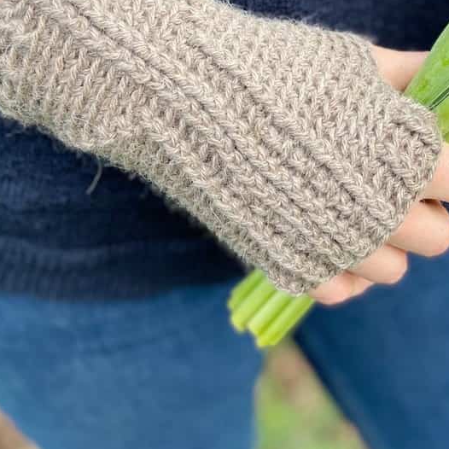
Tell me the width of the beige crochet fingerless glove located at [211, 107] in the real world. Tell me briefly.
Answer:
Looks like 7.5 centimeters.
Along whichever side is longest, how long is the beige crochet fingerless glove located at [211, 107]? Tell me briefly.
Answer:
17.0 centimeters or so.
